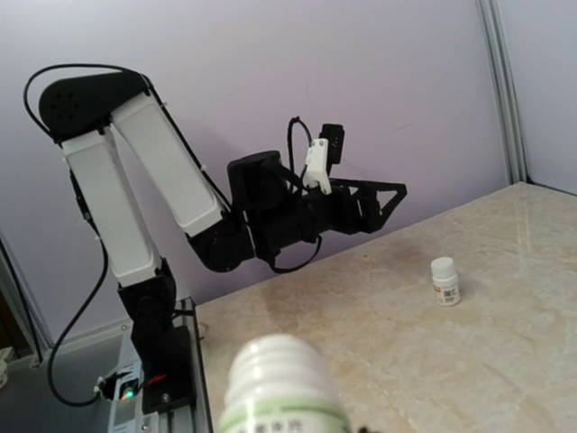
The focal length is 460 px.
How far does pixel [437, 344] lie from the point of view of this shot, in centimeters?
51.5 cm
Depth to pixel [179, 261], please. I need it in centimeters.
81.9 cm
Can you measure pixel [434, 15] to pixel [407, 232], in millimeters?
423 mm
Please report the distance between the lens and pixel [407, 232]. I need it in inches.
33.0 in
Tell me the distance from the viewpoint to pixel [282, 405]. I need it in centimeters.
8.7 cm
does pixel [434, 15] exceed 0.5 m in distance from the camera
yes
